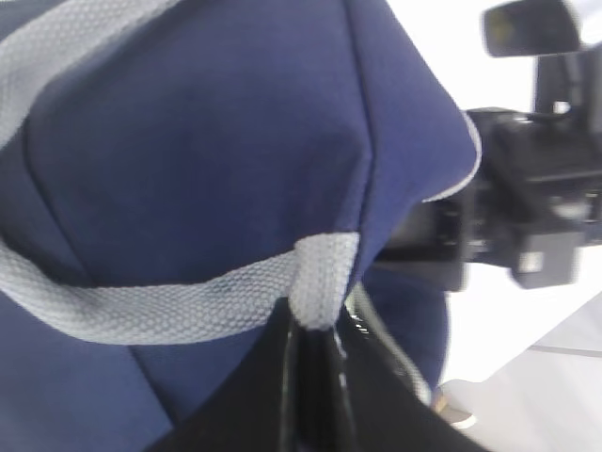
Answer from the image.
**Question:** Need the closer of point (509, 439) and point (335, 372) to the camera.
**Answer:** Point (335, 372) is closer.

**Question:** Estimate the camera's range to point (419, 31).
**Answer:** Point (419, 31) sits about 51.9 centimetres away.

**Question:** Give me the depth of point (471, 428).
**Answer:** 145.5 centimetres.

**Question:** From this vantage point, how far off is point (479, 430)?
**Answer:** I'd say 144.2 centimetres.

